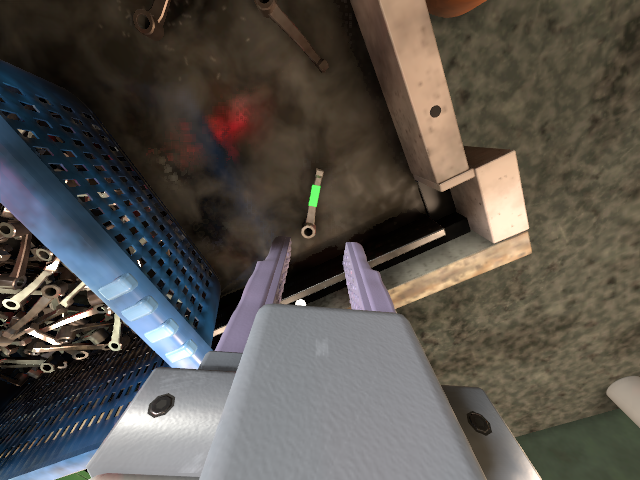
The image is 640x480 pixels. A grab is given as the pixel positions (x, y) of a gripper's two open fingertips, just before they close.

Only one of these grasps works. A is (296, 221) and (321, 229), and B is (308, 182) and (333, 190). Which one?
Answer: A

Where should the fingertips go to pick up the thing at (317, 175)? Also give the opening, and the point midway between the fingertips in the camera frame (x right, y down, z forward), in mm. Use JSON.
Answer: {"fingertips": [[309, 240], [319, 160]], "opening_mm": 89, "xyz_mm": [-6, -40, 262]}

